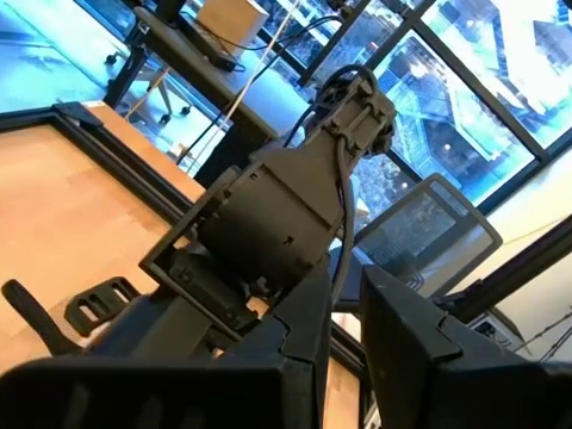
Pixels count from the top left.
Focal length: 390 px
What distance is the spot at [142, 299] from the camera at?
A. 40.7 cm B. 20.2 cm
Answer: B
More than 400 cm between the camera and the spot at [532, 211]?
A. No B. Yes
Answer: A
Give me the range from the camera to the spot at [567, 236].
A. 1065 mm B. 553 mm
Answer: B
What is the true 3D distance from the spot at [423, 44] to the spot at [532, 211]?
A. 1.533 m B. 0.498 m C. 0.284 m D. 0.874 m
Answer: A
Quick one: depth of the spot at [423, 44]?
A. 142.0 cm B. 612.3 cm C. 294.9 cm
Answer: C
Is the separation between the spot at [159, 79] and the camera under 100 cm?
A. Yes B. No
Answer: B
